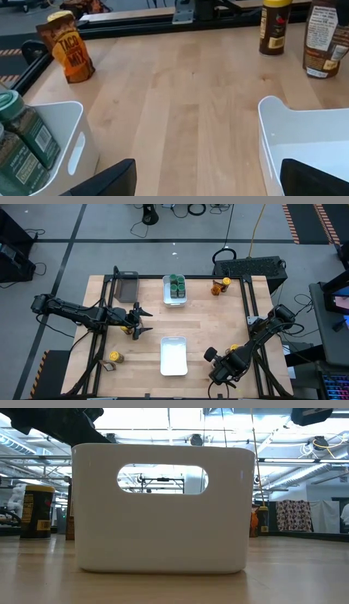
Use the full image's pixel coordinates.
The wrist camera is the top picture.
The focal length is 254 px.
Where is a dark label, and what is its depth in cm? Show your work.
Position in the image: (275, 22)
Edges: (271, 54), (276, 8)
Span in the image = sqrt((276 - 271)**2 + (54 - 8)**2) = 46 px
True span ~ 8.3 cm
Depth = focal length * true span / span in the image = 254 * 8.3 / 46 = 45.8 cm
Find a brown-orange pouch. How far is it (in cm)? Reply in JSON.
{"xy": [327, 37], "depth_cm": 38.4}
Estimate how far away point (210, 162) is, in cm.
33.0
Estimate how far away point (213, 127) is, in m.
0.38
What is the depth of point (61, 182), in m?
0.25
